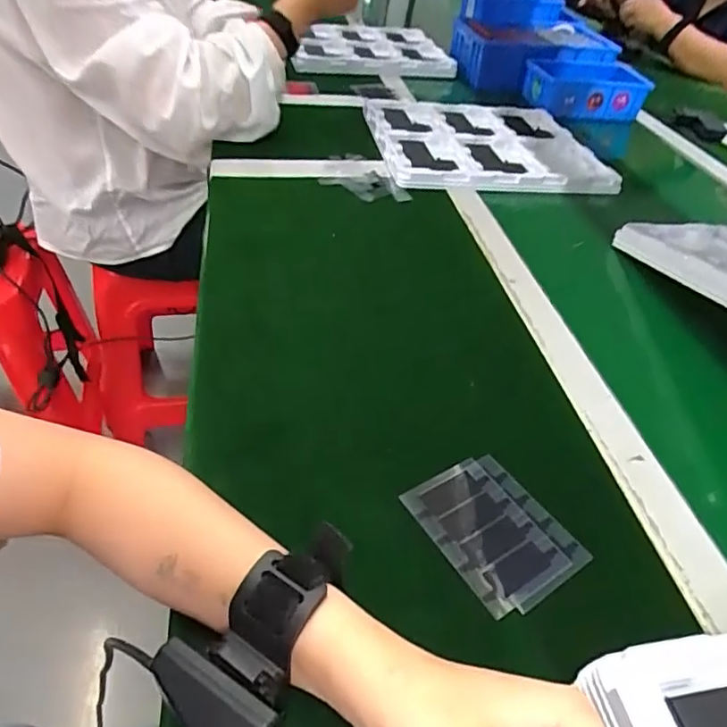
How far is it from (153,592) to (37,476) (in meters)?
0.085

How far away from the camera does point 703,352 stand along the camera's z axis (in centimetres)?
61.4

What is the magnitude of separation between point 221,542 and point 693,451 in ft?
1.830

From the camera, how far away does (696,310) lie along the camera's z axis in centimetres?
61.6

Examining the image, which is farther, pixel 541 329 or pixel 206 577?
pixel 541 329

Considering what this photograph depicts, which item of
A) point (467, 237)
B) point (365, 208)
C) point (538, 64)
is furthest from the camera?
point (538, 64)

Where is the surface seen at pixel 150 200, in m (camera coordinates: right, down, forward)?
(-0.349, -0.267, 0.913)

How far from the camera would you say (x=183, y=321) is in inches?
60.74

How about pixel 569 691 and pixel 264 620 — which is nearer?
pixel 569 691

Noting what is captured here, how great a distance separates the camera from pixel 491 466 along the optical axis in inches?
15.32

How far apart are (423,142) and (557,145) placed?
0.227 metres

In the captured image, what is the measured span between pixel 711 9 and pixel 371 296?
4.924 ft

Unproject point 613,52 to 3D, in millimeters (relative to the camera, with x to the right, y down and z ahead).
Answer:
(505, -630, 1128)

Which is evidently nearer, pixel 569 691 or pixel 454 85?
pixel 569 691

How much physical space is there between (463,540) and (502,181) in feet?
1.816

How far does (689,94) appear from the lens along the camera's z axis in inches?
45.86

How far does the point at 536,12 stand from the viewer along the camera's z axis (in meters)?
1.320

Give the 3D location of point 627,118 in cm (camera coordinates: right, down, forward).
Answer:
(48.7, -45.3, 102.9)

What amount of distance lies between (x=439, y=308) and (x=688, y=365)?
11.20 inches

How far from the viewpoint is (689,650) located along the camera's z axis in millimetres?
257

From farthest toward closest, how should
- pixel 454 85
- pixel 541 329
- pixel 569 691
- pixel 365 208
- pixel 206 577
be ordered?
pixel 454 85 > pixel 365 208 > pixel 541 329 > pixel 206 577 > pixel 569 691

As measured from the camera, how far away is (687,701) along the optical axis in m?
0.246

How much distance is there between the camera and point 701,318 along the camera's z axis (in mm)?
616
